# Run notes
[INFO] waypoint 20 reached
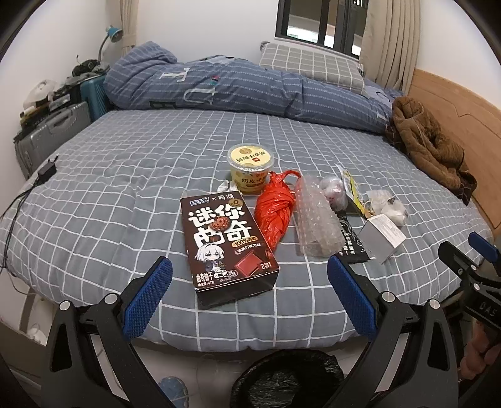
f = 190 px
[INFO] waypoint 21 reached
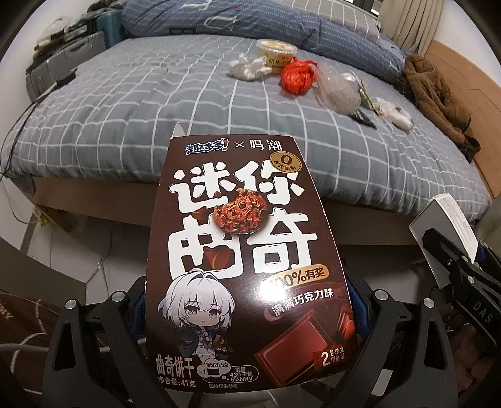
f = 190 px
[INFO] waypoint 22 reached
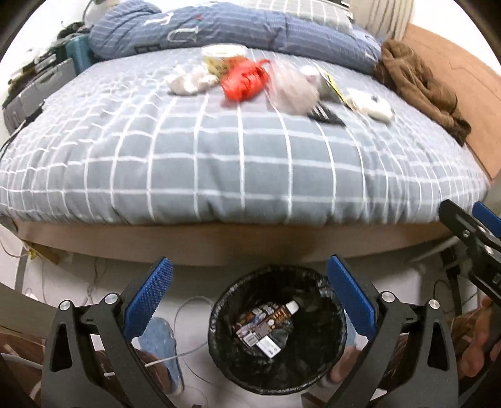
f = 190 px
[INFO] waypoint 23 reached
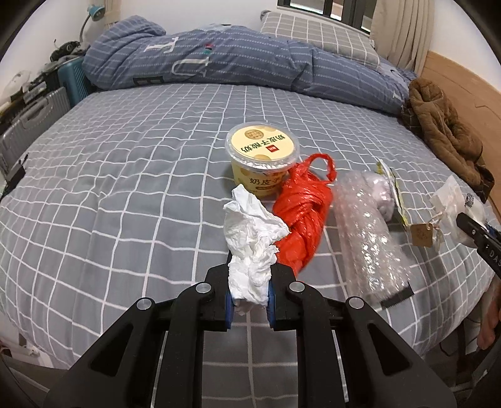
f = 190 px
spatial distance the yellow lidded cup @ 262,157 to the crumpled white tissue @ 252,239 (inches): 4.4
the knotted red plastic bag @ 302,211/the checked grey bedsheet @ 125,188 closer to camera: knotted red plastic bag
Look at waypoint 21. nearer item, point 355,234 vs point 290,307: point 290,307
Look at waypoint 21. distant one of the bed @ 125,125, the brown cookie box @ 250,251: bed
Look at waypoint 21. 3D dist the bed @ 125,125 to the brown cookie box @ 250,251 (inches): 9.5
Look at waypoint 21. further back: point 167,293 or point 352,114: point 352,114
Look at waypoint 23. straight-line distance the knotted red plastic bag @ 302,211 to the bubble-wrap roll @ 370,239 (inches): 2.8
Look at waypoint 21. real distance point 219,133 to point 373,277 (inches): 31.9
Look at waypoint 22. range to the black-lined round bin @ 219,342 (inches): 11.8
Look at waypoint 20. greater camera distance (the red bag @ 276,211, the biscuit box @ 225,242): red bag
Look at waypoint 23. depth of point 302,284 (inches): 3.1
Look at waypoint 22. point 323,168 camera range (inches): 7.6
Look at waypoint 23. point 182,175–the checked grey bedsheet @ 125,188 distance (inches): 3.3
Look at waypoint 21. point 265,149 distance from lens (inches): 4.8
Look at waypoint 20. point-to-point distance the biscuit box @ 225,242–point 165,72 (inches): 37.7
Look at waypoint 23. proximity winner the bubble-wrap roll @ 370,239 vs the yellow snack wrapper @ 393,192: bubble-wrap roll
